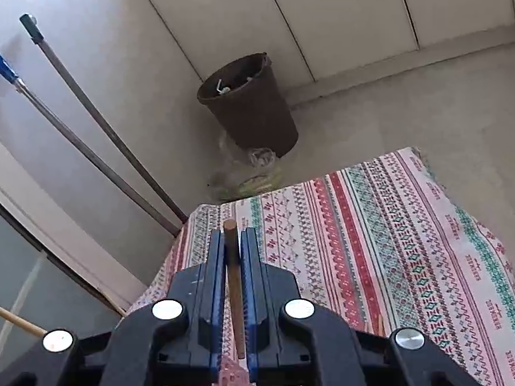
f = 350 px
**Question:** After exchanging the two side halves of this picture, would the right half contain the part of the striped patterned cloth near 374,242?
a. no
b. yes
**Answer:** a. no

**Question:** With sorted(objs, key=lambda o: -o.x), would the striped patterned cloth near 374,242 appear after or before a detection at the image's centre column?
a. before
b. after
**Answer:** a. before

